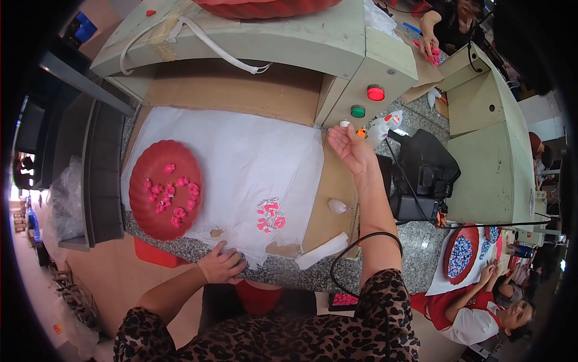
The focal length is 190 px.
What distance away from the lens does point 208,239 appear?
0.43 metres

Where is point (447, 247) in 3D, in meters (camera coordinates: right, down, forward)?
(0.555, 0.182, 0.467)

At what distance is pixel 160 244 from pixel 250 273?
28.8 cm

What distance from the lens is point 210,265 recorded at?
0.40 meters

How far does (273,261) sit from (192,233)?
8.72 inches

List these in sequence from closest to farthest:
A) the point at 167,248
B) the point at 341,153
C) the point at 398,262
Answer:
the point at 398,262
the point at 341,153
the point at 167,248

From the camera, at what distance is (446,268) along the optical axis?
446 mm

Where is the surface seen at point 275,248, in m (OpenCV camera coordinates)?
(-0.042, 0.125, 0.433)

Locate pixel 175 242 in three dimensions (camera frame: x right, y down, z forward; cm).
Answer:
(-32.8, 12.9, 43.0)

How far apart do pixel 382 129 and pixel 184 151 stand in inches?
19.66

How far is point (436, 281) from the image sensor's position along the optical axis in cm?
47.5

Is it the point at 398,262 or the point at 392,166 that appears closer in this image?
the point at 398,262

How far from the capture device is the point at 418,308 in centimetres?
77.1

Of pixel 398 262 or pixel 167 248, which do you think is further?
pixel 167 248

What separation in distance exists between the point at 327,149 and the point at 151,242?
1.881 ft

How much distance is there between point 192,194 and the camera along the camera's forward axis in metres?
0.40

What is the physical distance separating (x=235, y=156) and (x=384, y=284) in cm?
41.7

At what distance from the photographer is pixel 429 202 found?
42.0 centimetres

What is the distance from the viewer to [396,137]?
47.0cm

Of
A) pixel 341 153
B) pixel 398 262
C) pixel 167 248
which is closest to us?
pixel 398 262

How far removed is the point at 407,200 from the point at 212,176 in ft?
1.66

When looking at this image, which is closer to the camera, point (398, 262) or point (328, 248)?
point (398, 262)

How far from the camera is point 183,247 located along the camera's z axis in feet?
1.42
